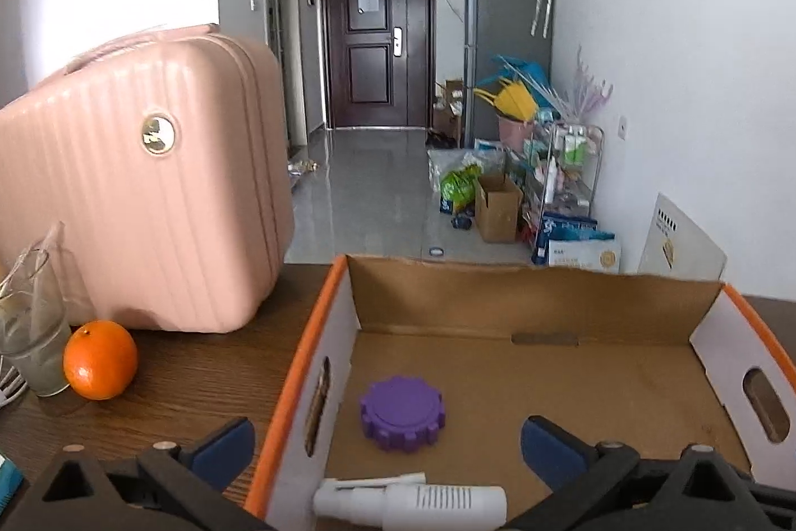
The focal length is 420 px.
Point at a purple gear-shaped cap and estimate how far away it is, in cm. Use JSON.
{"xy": [401, 415], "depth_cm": 24.7}
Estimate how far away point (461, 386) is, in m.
0.288
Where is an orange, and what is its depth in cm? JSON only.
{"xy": [100, 361], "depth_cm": 25.2}
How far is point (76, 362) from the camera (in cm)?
24.5
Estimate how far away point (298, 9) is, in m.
2.924
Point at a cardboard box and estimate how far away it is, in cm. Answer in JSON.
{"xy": [532, 302], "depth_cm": 30.6}
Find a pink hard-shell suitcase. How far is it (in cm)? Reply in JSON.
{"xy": [134, 190], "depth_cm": 23.9}
